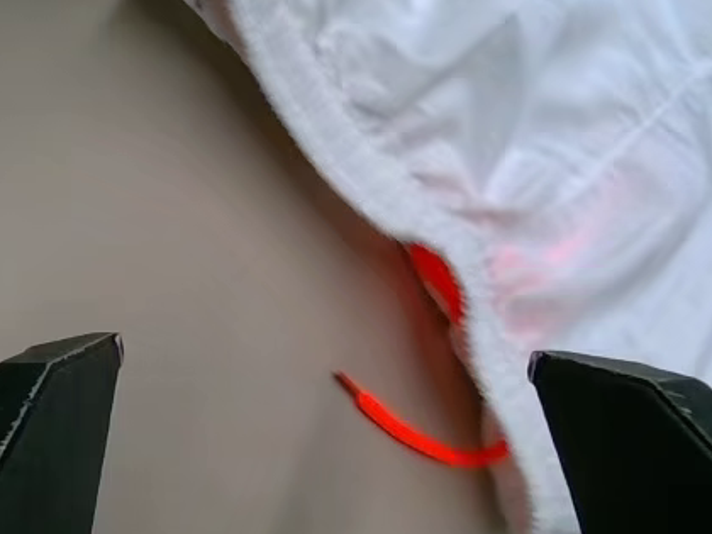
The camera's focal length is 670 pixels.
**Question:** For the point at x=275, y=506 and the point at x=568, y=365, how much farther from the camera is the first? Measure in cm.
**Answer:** 6.5

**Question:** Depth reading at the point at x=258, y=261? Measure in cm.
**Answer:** 17.9

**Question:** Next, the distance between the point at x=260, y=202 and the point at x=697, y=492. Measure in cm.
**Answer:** 13.9

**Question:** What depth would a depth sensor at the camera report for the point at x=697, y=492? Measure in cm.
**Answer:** 6.8

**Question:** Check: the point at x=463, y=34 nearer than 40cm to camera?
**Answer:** Yes.

